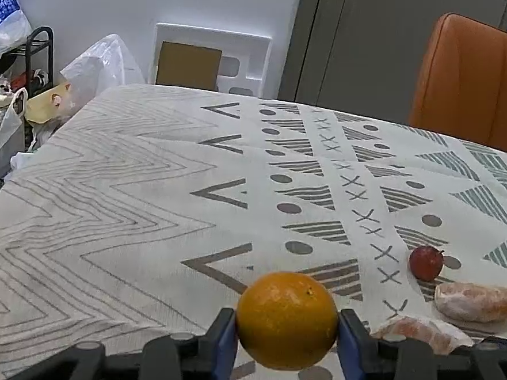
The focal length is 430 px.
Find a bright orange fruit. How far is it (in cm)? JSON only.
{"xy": [287, 319], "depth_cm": 13.1}
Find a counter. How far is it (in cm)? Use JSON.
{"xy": [132, 189], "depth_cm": 30.7}
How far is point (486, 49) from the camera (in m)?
0.74
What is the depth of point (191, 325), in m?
0.22
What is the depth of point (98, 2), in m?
1.43
